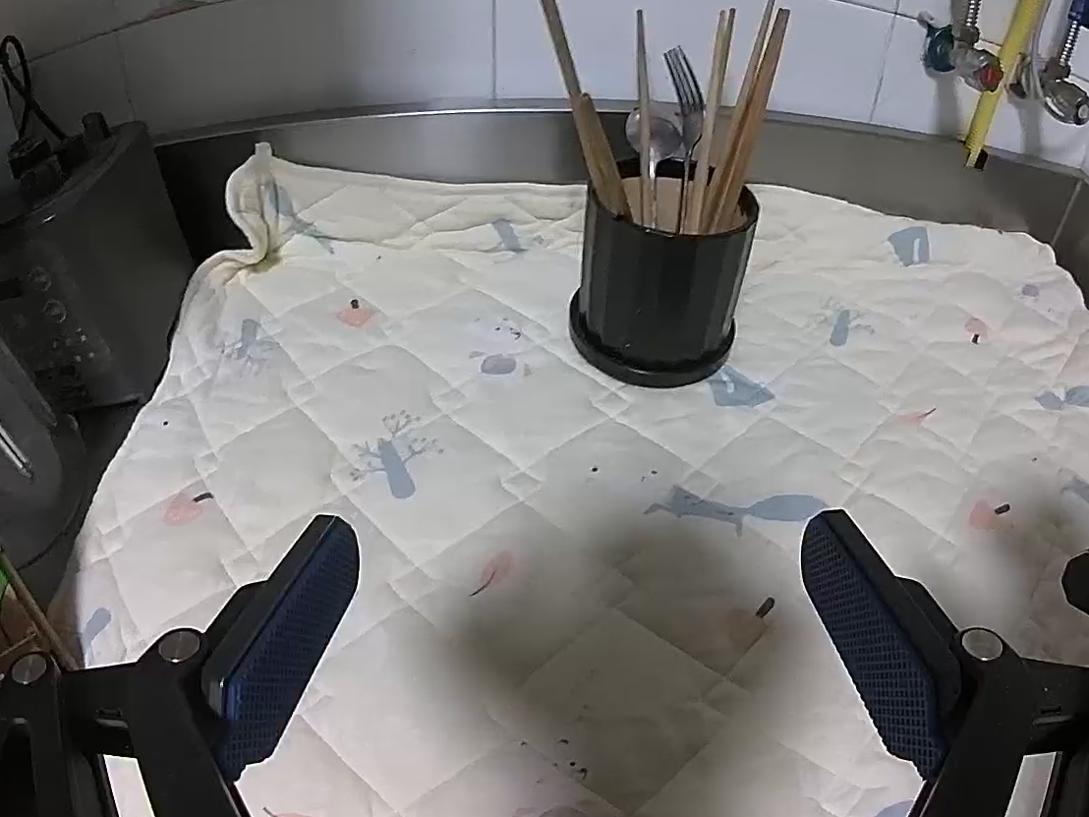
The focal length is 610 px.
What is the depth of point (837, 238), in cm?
49.0
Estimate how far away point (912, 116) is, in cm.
47.7
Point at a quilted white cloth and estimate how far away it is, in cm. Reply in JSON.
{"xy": [583, 711], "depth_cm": 23.5}
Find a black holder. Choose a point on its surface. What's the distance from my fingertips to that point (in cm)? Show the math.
Where the fingertips would meet: pixel (575, 506), depth ≈ 13.1 cm
Black holder: pixel (654, 307), depth ≈ 34.8 cm
Ahead = object depth - fingertip depth = 34.8 - 13.1 = 21.7 cm
Right of the fingertips ≈ 4.5 cm
Down from the fingertips ≈ -5.8 cm
Distance = sqrt(ahead^2 + right^2 + down^2) = sqrt(21.7^2 + 4.5^2 + (-5.8)^2) = 22.9 cm
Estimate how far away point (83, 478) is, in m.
0.296
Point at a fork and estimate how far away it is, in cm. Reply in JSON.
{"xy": [692, 107], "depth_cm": 38.3}
